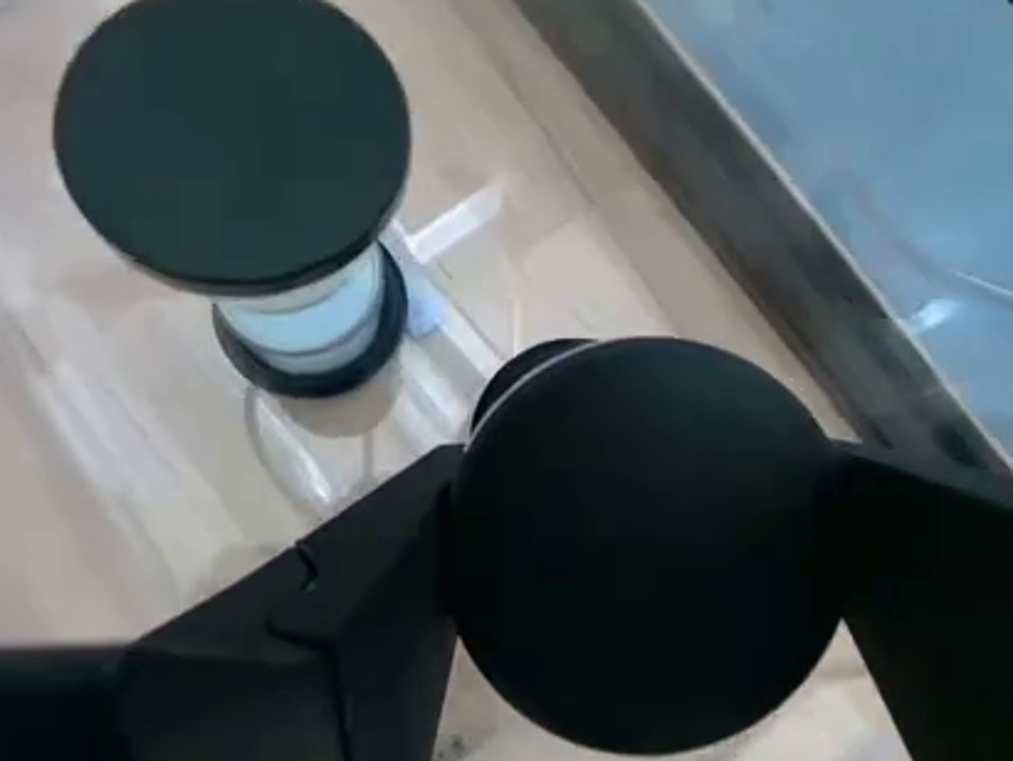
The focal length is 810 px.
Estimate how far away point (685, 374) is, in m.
0.090
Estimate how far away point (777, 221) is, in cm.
23.2
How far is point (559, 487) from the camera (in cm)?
8.7
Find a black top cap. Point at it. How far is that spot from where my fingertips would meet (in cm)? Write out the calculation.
Where the fingertips would meet: at (649, 483), depth ~ 10.9 cm
Black top cap: at (233, 122), depth ~ 10.9 cm
Ahead = object depth - fingertip depth = 10.9 - 10.9 = 0.0 cm
Right of the fingertips ~ -5.6 cm
Down from the fingertips ~ -4.9 cm
Distance = sqrt(ahead**2 + right**2 + down**2) = sqrt(0.0**2 + (-5.6)**2 + (-4.9)**2) = 7.4 cm
